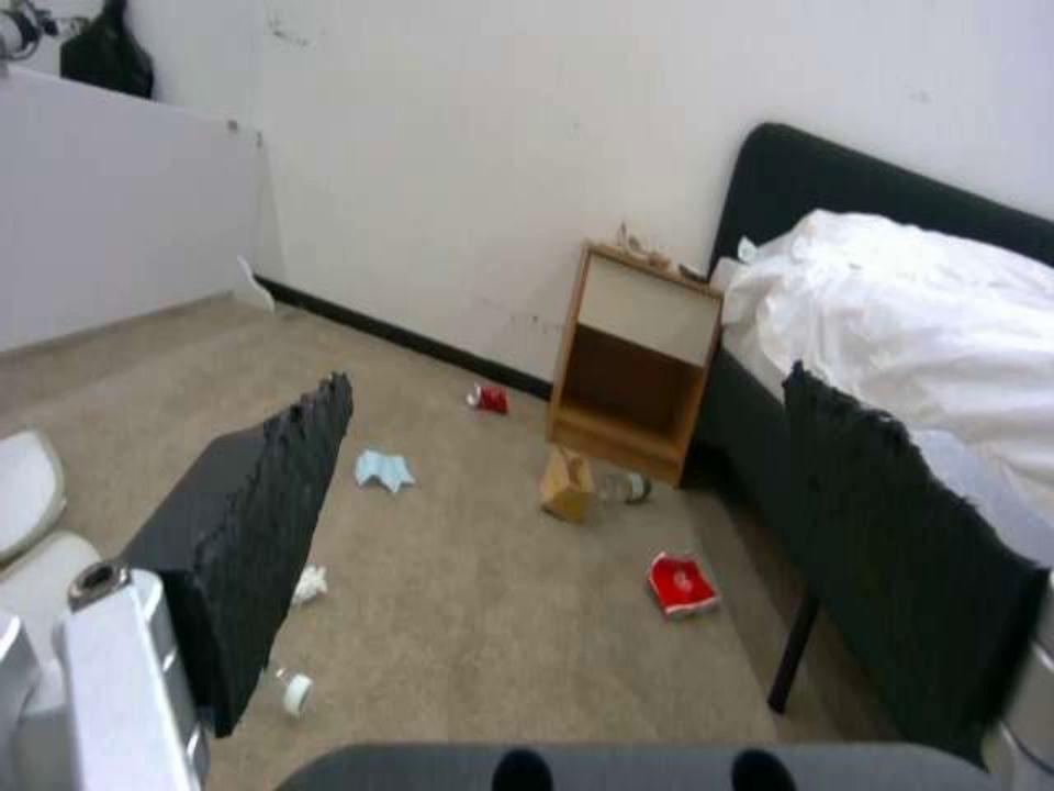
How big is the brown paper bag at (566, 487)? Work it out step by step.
Physical size ≈ 15.5 cm
Opposite edges: (558, 516), (577, 453)
Size in the image = √((577 - 558)² + (516 - 453)²) = 66 px
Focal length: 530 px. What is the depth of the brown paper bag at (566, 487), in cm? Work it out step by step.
Distance = focal length × physical size / size in the image = 530 × 15.5 / 66 = 124.5 cm
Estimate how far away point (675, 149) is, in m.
1.653
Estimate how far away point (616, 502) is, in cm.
132.6
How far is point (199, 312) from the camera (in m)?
1.507
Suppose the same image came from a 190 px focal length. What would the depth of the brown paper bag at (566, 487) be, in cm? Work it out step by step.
Distance = focal length × physical size / size in the image = 190 × 15.5 / 66 = 44.6 cm
